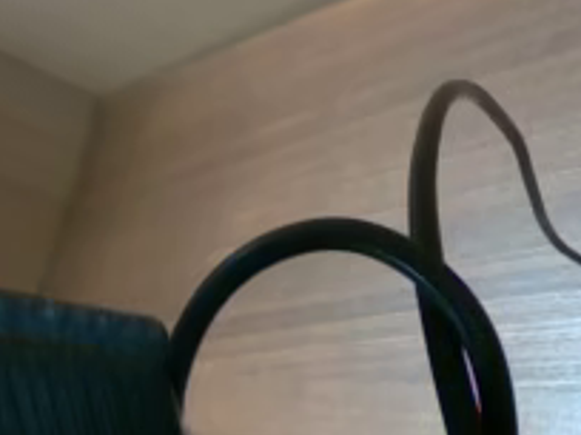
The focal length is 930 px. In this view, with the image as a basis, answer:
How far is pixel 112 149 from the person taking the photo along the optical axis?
3.124 feet

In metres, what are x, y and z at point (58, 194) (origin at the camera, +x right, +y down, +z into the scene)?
(-0.222, -0.021, 0.996)

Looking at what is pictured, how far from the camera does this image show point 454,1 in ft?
1.91

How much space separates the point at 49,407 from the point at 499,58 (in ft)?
1.51

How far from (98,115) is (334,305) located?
51.9 centimetres

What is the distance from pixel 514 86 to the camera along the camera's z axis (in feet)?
1.67

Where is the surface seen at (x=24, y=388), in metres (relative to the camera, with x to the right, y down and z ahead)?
(-0.028, 0.019, 0.108)

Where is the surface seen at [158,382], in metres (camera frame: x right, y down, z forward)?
(-0.015, 0.020, 0.114)

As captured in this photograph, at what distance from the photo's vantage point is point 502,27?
53.7 centimetres

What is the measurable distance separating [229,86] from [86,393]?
27.59 inches

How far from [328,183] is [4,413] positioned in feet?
1.73

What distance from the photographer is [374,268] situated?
0.56 meters

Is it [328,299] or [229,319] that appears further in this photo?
[229,319]

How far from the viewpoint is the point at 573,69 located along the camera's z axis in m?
0.47

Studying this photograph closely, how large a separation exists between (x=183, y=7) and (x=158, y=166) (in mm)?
143

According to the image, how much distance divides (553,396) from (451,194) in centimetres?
14.9

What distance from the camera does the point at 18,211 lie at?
975 millimetres

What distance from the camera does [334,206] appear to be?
61.5cm

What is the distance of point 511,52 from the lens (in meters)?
0.52
